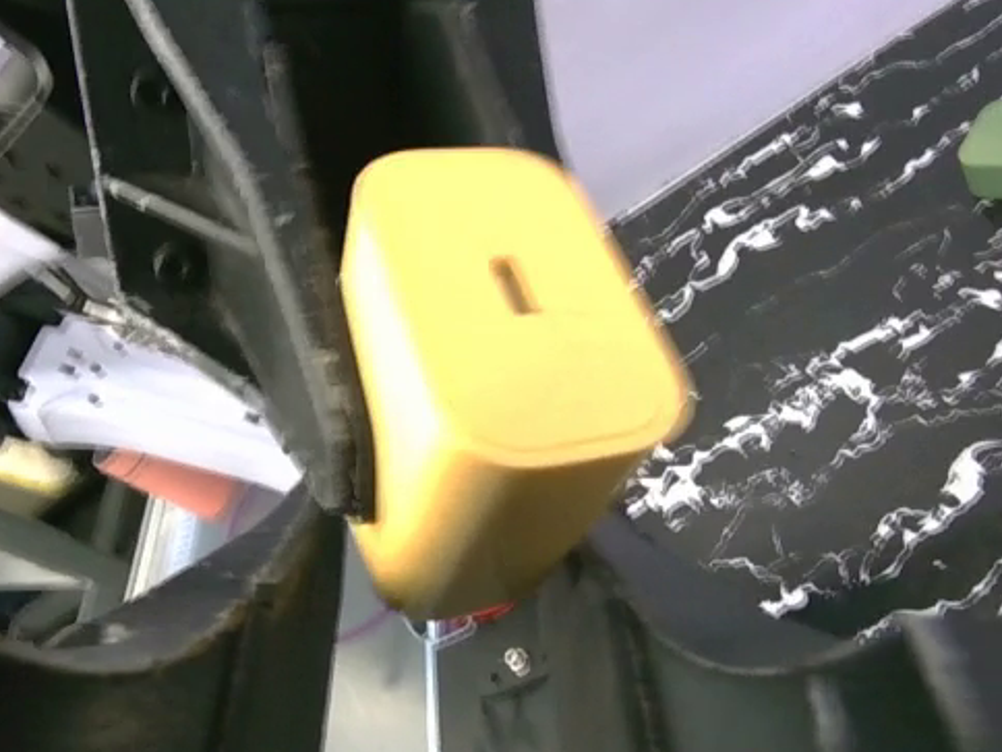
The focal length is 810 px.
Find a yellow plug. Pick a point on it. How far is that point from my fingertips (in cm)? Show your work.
Where the fingertips would meet: at (437, 481), depth ≈ 14.9 cm
Yellow plug: at (524, 378), depth ≈ 7.4 cm
Forward = object depth - fingertip depth = 7.4 - 14.9 = -7.5 cm
Right of the fingertips ≈ 0.9 cm
Down from the fingertips ≈ -1.9 cm
Total distance = √(forward² + right² + down²) = √((-7.5)² + 0.9² + (-1.9)²) = 7.8 cm
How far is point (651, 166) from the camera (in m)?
0.672
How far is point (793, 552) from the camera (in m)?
0.424
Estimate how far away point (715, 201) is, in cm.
59.2
